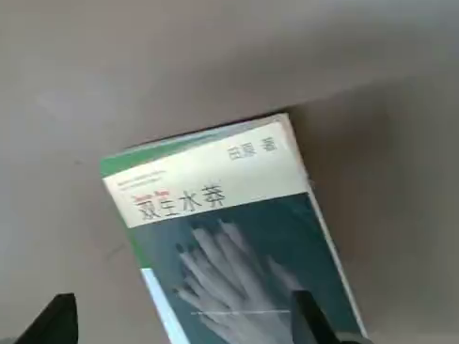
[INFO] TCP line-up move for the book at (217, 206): Right: 1.6 cm, up: 1.1 cm.
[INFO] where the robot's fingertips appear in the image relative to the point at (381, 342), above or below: Above.
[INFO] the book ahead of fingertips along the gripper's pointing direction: 11.8 cm.
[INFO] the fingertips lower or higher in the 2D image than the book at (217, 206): Lower.
